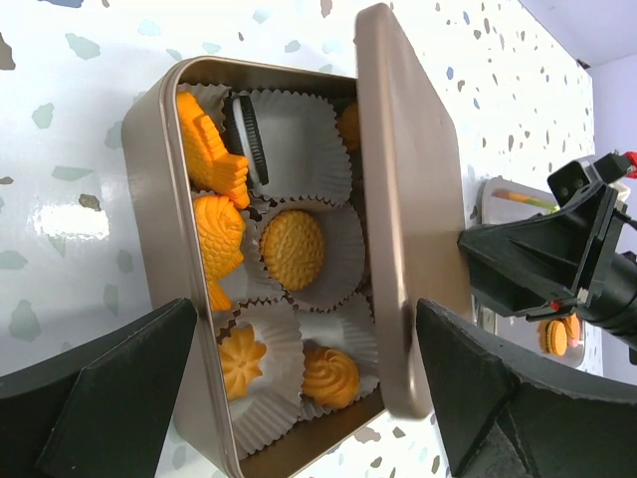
Order pixel (41, 335) and pixel (268, 462) by distance to the camera: which is closest? Format: JSON

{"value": "pixel (41, 335)"}

Roughly how far is pixel (230, 36) from pixel (41, 335) in the actual scene in cm? Format: JSON

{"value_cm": 18.1}

Give me the depth of pixel (230, 36). Report lengths in cm. Format: JSON

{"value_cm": 22.2}

Pixel (393, 313) — depth in cm? Format: JSON

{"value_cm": 14.8}

Estimate the camera's range to pixel (122, 345). Report lengths in cm. Format: JSON

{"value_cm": 9.6}

Give the depth of pixel (300, 167) relative to the camera. Report lengths in cm. Format: JSON

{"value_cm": 23.4}

What's the spatial distance between pixel (268, 462) and pixel (393, 313) in cm? Format: JSON

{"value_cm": 10.1}

